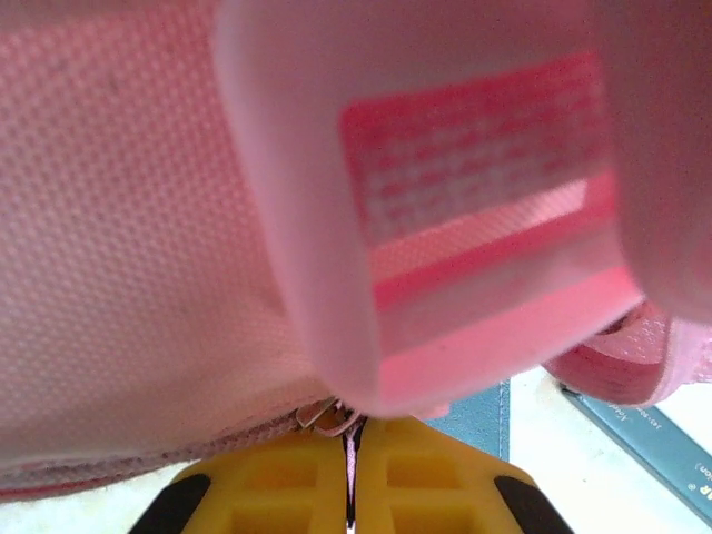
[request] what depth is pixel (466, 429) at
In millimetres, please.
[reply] 146
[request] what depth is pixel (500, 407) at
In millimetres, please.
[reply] 147
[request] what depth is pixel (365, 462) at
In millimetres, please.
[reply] 68
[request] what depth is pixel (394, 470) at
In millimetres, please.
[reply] 70
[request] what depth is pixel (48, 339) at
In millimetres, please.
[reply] 44
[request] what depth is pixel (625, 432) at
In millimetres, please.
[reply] 147
